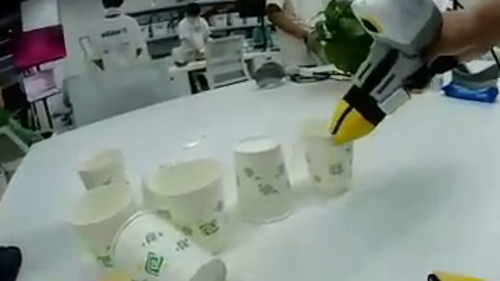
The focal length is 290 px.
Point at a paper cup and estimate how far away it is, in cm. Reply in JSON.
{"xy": [328, 159], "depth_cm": 35.0}
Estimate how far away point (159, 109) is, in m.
1.018
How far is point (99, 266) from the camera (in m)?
0.269
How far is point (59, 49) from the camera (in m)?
2.142
